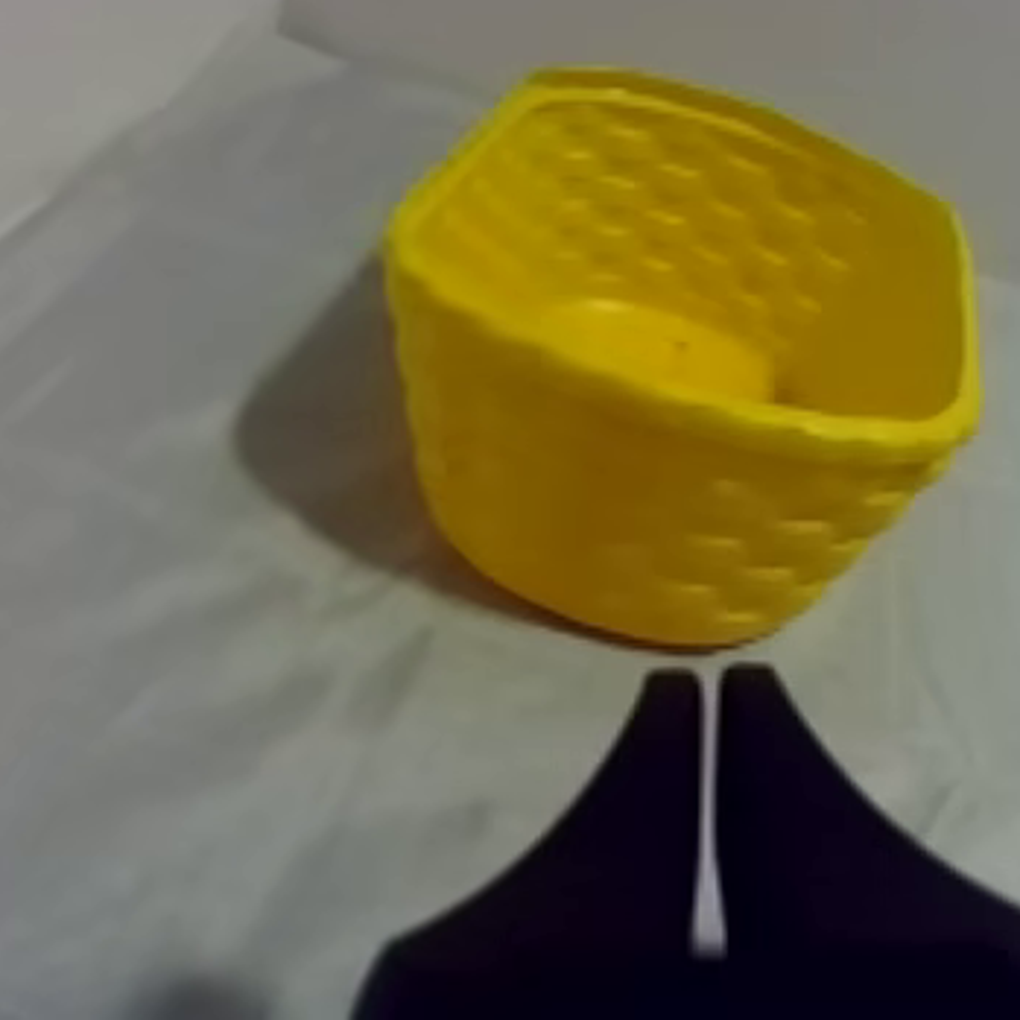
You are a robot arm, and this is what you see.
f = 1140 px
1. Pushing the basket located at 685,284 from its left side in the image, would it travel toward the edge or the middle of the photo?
the edge
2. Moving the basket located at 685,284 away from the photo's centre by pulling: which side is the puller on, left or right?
right
